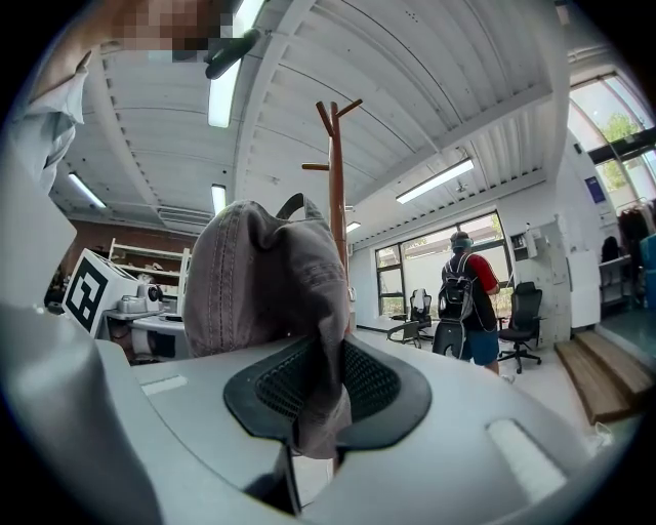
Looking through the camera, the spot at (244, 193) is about 2.50 m away.
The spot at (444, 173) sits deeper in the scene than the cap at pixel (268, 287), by 1.44 m.
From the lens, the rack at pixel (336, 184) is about 0.30 m away.
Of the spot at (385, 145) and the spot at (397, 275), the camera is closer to the spot at (385, 145).
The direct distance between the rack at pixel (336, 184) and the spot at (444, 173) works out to 2.12 m.
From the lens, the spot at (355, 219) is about 3.72 m away.
